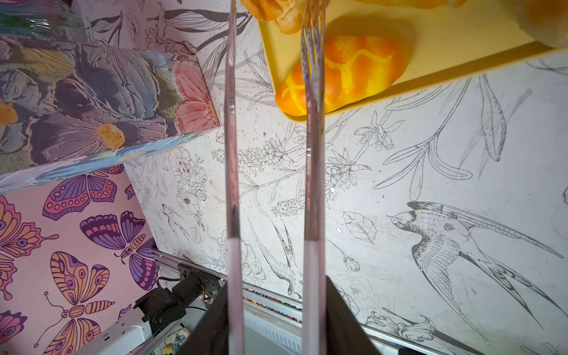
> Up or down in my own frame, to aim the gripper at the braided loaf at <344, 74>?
Move up.
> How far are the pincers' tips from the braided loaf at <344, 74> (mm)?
I estimate 164 millimeters.
